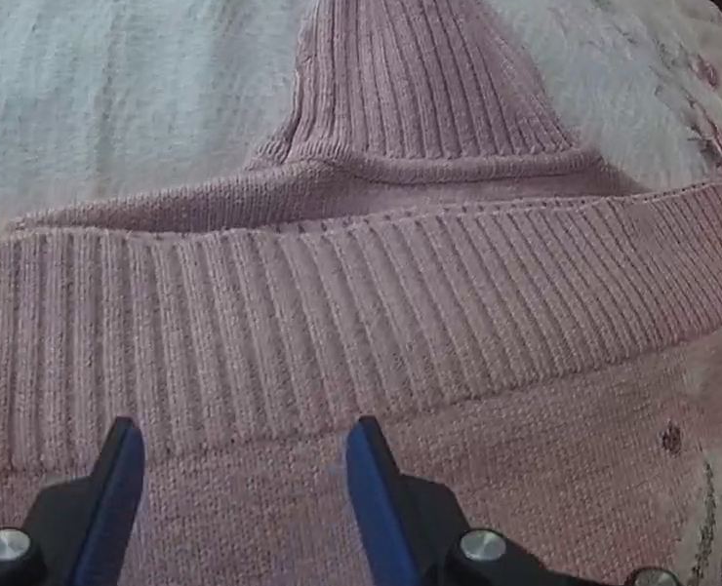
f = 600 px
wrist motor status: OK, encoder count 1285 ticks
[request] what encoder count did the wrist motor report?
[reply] The wrist motor reported 1285 ticks.
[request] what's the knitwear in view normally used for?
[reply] It's worn on the body to keep warm.
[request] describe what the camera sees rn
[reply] A pink knit garment with ribbed sections is lying on a pale fuzzy fabric, with two blue and black gripper fingers at the bottom of the view.
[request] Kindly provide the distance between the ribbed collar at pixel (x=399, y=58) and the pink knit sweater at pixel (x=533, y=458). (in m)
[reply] About 0.176 meters, straight-line.
